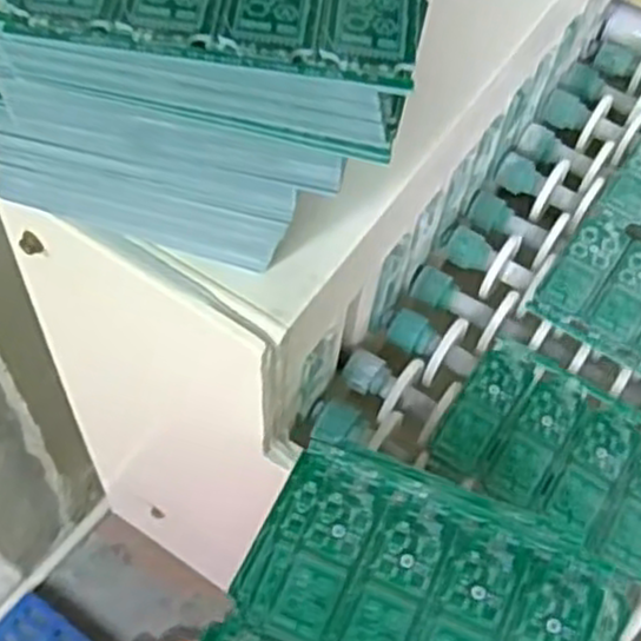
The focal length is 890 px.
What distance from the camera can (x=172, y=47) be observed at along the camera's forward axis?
258 millimetres

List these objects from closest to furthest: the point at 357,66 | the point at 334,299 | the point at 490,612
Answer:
the point at 357,66, the point at 490,612, the point at 334,299

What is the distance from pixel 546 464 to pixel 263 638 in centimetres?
17.0

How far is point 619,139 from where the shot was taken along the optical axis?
57.9 centimetres

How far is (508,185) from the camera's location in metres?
0.560

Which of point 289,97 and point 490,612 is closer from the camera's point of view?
point 289,97

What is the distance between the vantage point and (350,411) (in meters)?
0.457

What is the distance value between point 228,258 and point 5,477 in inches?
34.44

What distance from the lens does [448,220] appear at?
52.2 cm

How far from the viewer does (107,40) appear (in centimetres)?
25.9

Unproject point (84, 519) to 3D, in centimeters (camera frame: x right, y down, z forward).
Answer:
(-38.6, 32.5, 143.2)

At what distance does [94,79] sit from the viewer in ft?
0.916

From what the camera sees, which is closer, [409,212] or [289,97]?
[289,97]

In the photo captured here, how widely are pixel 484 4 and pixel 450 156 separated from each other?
0.340ft

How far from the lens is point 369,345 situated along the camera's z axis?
1.636 feet

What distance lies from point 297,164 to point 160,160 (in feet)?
0.173

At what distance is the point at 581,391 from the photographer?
1.509 ft

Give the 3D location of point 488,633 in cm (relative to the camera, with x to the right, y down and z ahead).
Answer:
(6.5, 12.1, 33.7)

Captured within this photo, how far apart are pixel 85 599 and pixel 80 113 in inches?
48.02

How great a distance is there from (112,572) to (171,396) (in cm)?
62.9

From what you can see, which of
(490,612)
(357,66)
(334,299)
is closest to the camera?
(357,66)

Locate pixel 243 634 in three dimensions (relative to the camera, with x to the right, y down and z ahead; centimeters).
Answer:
(-3.1, 12.4, 34.5)
